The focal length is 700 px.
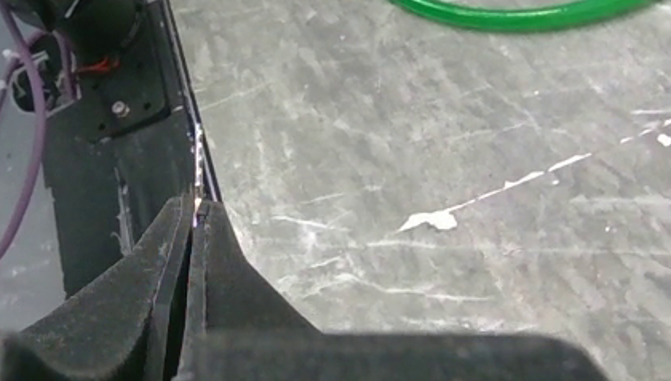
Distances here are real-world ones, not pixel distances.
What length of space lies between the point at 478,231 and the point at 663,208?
9.4cm

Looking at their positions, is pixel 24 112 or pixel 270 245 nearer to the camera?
pixel 270 245

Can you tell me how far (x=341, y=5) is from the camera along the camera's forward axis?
50.7cm

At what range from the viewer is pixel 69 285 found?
469 millimetres

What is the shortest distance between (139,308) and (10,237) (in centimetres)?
45.6

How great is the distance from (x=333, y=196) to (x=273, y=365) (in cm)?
41.7

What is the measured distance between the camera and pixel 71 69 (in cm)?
53.8

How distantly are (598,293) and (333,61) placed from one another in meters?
0.221

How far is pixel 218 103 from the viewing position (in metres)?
0.502

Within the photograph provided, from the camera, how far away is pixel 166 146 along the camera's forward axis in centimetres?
49.8

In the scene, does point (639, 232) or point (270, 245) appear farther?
point (270, 245)

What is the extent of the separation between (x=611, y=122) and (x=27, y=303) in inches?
15.61

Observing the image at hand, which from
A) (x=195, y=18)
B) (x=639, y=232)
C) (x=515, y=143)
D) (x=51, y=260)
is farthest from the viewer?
(x=195, y=18)

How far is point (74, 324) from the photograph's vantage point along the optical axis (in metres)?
0.079

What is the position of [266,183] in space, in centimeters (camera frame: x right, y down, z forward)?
(-4.8, -0.5, 46.7)

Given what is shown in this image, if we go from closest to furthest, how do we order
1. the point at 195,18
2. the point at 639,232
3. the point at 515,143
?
the point at 639,232, the point at 515,143, the point at 195,18

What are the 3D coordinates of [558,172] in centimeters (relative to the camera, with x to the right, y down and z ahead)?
(12.4, -1.2, 42.1)

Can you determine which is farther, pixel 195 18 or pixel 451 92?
pixel 195 18

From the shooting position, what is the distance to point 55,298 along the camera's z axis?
0.470m

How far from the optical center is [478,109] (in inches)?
17.62

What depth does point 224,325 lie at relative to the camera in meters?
0.080

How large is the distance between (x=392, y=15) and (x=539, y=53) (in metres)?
0.102

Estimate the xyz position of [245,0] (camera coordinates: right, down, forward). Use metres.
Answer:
(-0.071, -0.149, 0.533)
